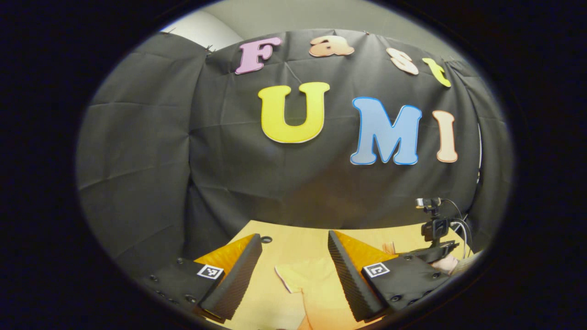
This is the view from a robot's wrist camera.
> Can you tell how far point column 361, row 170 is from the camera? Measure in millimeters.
Approximately 606 millimeters.
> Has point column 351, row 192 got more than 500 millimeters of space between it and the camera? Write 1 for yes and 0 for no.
1
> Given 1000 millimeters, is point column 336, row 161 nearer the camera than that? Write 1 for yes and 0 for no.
1
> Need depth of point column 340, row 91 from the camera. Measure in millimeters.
Approximately 579 millimeters.
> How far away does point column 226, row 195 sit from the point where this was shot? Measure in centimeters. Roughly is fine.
Approximately 76 centimeters.
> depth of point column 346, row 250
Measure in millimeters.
Approximately 97 millimeters.
